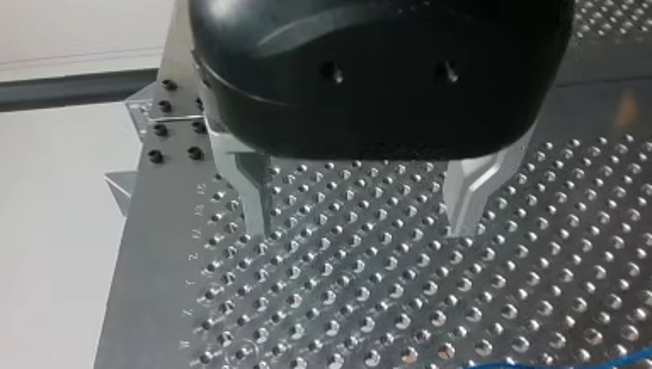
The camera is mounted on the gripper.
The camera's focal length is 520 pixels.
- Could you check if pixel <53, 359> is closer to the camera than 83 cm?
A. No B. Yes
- A
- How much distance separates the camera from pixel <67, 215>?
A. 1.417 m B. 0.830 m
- A
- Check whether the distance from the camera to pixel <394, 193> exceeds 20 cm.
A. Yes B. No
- A
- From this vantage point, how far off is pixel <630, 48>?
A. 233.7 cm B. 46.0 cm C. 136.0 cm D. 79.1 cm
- B
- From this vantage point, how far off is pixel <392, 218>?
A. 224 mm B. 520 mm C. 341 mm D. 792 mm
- C
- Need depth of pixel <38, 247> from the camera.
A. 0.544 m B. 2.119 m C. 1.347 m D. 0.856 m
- C
